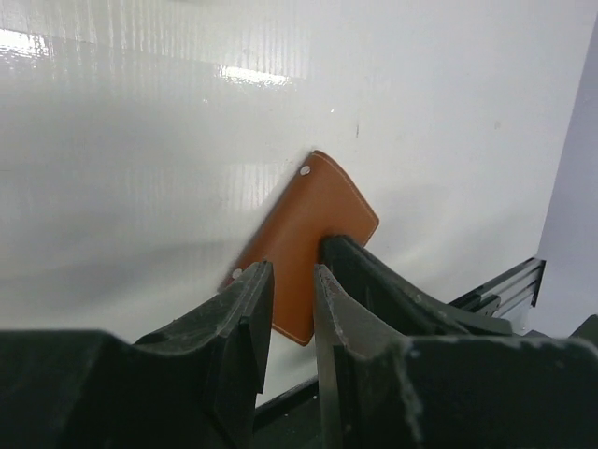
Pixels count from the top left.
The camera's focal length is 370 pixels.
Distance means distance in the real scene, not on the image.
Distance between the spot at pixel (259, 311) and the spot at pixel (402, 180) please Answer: 22.2 centimetres.
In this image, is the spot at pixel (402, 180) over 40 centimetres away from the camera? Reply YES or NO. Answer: NO.
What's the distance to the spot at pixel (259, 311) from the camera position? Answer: 11.3 centimetres.
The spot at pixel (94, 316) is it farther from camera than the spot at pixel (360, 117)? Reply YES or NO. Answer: NO.
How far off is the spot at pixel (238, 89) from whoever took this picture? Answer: 18.8 centimetres.
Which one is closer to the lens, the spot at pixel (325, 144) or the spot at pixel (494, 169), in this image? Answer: The spot at pixel (325, 144).
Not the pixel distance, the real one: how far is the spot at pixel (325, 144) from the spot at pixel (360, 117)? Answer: 3.6 centimetres.
